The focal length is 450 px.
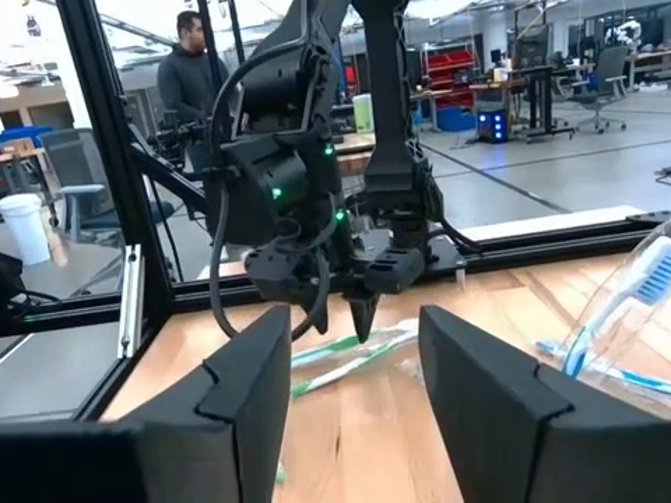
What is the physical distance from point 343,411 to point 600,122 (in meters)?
6.40

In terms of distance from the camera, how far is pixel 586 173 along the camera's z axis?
162.93 inches

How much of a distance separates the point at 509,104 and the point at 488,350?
6270 mm

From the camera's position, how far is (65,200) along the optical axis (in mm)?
2762

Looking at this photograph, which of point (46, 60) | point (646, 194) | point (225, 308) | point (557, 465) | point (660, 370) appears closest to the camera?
point (557, 465)

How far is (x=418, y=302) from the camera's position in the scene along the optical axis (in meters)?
0.56

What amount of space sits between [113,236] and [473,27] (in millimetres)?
4704

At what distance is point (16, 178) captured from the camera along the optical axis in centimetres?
399.7

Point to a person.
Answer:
(193, 63)

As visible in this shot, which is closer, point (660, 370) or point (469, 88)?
point (660, 370)

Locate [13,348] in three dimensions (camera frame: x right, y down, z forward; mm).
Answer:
(-1846, 557, 2513)

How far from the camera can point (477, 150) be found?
18.145ft

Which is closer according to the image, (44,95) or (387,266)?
(387,266)

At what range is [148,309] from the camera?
604 mm

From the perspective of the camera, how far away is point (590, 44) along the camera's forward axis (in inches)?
211.40

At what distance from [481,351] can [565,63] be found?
6417 mm

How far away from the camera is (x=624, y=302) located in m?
0.21

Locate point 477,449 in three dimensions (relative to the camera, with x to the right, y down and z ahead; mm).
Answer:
(24, 34, 79)
